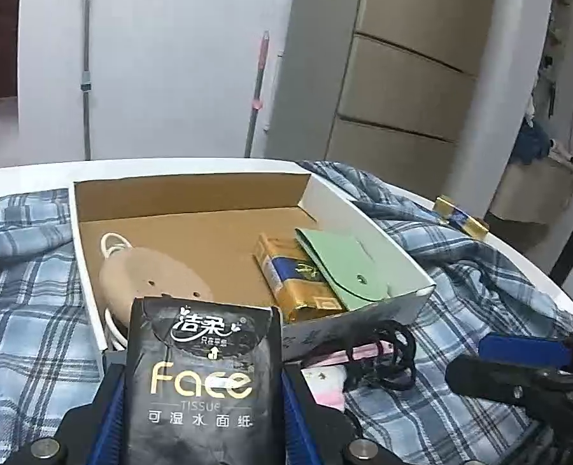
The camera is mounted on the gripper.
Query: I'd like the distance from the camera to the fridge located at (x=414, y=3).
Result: Around 94.8 cm.
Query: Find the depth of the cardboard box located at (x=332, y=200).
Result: Around 38.4 cm.
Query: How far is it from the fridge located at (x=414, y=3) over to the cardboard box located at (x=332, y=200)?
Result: Around 91.4 cm.
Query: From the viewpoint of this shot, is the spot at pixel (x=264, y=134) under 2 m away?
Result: Yes.
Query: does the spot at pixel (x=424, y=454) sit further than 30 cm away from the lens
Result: No.
